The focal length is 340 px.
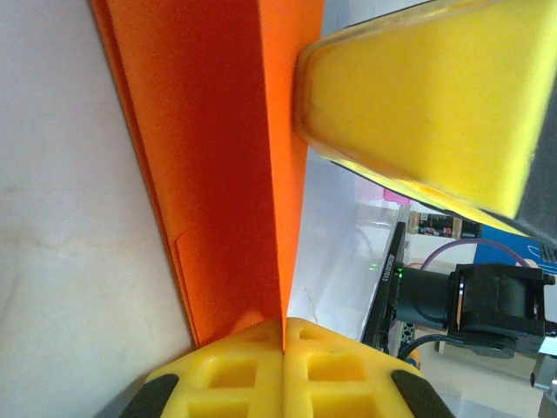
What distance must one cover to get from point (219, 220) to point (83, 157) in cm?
2.7

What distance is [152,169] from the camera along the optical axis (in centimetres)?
5.8

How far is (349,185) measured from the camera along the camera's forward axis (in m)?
0.190

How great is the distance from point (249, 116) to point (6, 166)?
35mm

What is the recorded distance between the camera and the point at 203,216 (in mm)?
66

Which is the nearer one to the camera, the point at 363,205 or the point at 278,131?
the point at 278,131

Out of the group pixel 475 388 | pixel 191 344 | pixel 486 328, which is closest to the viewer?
pixel 191 344

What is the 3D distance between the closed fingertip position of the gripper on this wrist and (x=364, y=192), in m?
0.153

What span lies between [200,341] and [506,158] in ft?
0.235

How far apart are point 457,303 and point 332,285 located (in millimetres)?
226

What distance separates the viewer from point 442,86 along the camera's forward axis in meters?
0.051

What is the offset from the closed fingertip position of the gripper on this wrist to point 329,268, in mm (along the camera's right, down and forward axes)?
(25, -4, 84)

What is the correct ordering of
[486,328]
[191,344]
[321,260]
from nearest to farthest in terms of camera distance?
[191,344]
[321,260]
[486,328]

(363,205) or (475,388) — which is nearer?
(363,205)

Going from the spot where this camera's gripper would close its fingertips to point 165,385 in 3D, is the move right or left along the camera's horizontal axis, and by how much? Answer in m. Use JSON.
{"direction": "left", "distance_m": 0.022}

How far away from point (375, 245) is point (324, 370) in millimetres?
248

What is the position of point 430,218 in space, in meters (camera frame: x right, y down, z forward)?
(0.245, 0.016, 0.553)

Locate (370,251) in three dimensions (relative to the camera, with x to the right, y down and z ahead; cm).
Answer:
(7.6, 3.5, 28.4)

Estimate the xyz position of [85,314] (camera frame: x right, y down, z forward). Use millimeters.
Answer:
(-30, 17, 53)

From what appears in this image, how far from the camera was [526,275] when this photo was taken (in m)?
0.328

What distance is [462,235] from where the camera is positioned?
52.9 cm

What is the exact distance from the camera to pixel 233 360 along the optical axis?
72 millimetres

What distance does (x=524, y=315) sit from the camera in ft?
1.019

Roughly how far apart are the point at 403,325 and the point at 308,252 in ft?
1.022

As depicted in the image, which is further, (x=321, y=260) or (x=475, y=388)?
(x=475, y=388)

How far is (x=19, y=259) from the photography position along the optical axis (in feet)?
0.144

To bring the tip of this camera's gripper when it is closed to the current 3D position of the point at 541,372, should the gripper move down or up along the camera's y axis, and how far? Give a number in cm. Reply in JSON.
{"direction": "down", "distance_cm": 12.1}
